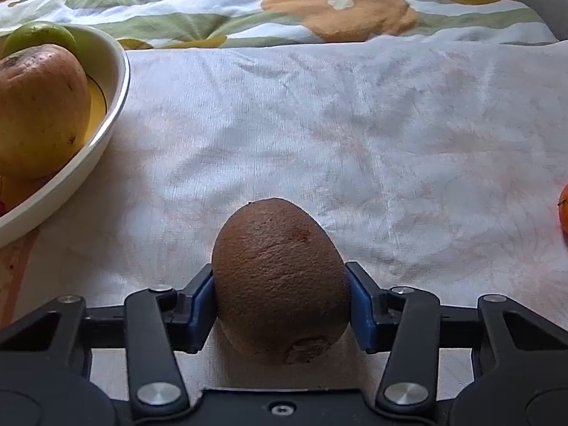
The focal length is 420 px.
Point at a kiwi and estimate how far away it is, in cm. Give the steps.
Position in the image: (280, 275)
Endpoints: (215, 288), (346, 273)
Span in the image = sqrt((346 - 215)**2 + (288 - 273)**2) = 132 px
Real span ~ 4.2 cm
Depth = focal length * real span / span in the image = 420 * 4.2 / 132 = 13.4 cm
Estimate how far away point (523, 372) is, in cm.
6.1
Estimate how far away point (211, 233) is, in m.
0.194
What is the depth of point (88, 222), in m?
0.193
